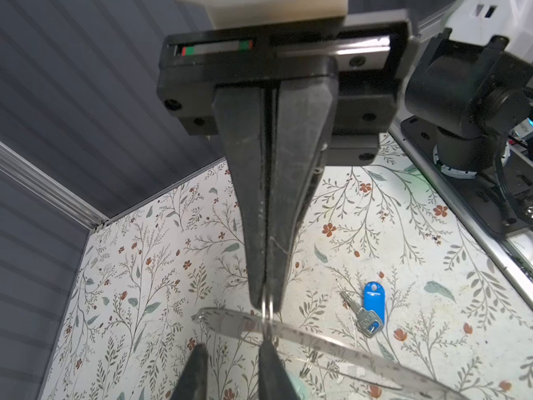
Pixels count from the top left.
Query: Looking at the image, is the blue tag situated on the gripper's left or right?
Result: Right!
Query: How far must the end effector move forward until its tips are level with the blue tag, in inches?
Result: 6.7 in or so.
